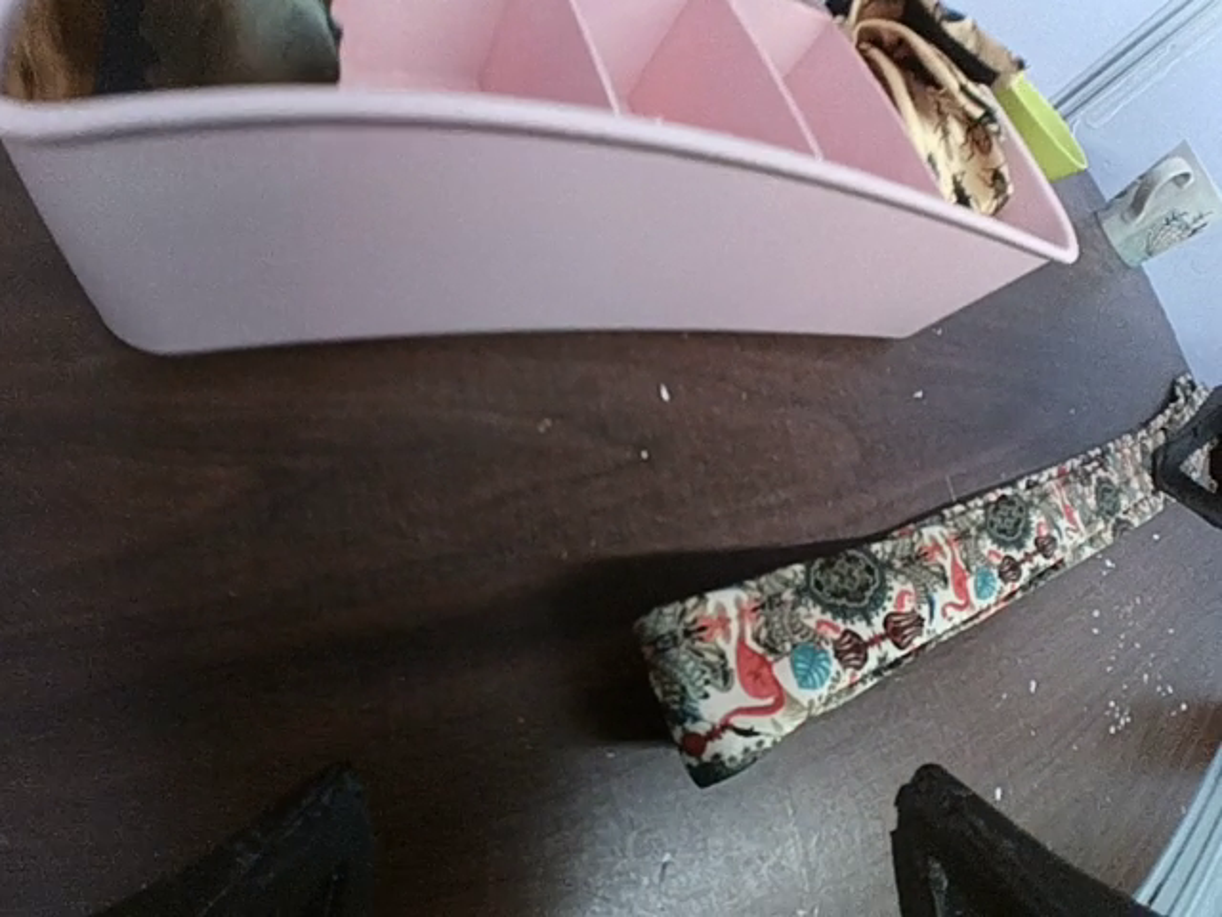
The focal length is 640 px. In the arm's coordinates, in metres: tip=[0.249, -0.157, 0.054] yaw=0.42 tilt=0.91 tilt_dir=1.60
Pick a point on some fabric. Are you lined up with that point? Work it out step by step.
Fabric: pixel (753, 658)
Spot straight below the gripper: (539, 784)
Gap right in the image ≈ 0.039 m
Gap up in the image ≈ 0.029 m
Image right, in the arm's axes = (cos(yaw), sin(yaw)) = (cos(0.42), sin(0.42)) = (0.913, 0.408)
Image up, in the arm's axes = (-sin(yaw), cos(yaw)) = (-0.408, 0.913)
Move = gap right × image right + gap up × image up = 0.039 × (0.913, 0.408) + 0.029 × (-0.408, 0.913) = (0.024, 0.042) m
New position = tip + move = (0.249, -0.157) + (0.024, 0.042) = (0.273, -0.115) m
Length of the move = √(0.024² + 0.042²) = 0.048 m
Lined up (within 0.02 m)? 0.048 ≥ 0.02, so no
